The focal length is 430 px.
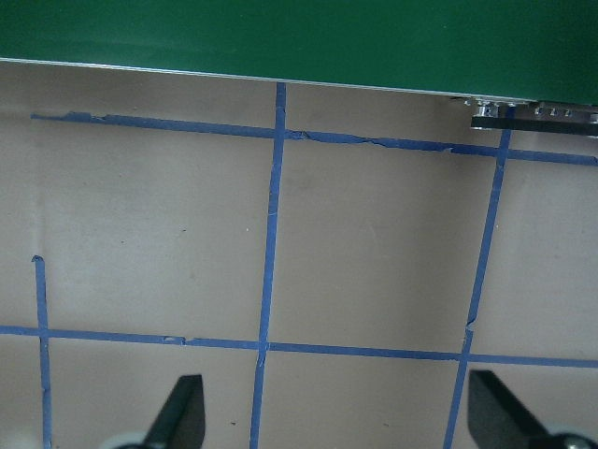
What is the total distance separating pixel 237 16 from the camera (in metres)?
0.357

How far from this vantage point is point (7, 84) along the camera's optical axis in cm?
42.8

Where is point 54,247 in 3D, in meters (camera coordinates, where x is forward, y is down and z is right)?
(0.467, 0.025, -0.265)

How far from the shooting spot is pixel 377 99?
445 mm

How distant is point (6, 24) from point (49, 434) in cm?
45.2

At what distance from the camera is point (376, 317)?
500 millimetres

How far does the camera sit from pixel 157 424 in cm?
11.4

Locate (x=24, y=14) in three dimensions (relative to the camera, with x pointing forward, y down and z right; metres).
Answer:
(0.350, -0.171, -0.224)

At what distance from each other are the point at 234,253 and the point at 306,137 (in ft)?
0.480

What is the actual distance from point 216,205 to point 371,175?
0.552 feet

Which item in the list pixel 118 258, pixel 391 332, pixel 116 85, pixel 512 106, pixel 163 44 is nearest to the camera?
pixel 163 44

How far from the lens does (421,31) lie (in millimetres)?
365

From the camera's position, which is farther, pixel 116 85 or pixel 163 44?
pixel 116 85

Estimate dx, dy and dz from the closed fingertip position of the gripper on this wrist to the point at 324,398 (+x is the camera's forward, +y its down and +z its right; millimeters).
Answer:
(360, 151, 17)

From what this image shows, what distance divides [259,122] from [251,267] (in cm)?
15.6

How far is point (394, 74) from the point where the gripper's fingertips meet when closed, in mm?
289

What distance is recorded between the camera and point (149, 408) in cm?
51.5

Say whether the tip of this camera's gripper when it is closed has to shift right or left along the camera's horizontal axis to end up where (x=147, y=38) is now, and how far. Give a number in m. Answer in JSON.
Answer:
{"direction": "left", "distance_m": 0.138}

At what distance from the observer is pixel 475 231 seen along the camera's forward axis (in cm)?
48.1

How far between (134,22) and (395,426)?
0.515 meters

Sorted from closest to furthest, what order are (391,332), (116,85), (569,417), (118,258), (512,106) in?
(512,106), (116,85), (118,258), (391,332), (569,417)

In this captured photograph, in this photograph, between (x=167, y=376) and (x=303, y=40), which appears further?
(x=167, y=376)

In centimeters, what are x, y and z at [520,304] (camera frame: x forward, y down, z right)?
(50.3, 9.3, 25.5)

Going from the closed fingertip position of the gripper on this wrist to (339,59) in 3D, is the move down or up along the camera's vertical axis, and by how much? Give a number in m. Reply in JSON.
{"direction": "up", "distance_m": 0.197}

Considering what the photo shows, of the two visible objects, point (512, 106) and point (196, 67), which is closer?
point (196, 67)

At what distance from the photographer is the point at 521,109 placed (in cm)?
40.0

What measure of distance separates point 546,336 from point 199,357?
0.408m
